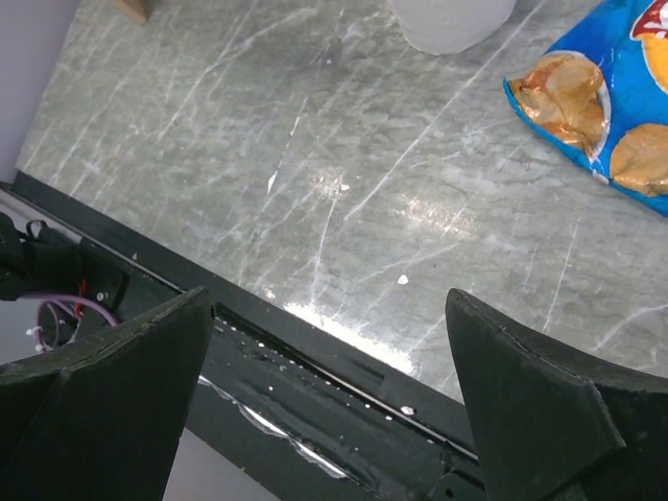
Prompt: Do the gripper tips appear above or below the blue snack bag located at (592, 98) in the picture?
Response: below

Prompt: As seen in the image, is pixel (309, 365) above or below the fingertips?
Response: below

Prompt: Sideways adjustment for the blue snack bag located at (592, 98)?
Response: right 18.5 centimetres

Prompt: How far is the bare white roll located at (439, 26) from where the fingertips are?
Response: 29.3 centimetres

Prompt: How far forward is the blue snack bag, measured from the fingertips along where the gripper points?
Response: 19.2 centimetres

